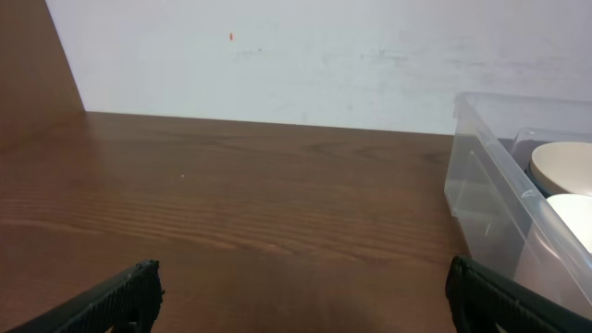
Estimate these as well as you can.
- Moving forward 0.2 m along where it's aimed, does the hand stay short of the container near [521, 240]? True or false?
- False
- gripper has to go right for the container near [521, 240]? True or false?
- True
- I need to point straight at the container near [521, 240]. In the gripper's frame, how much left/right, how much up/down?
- Right: 0.158 m, down: 0.066 m
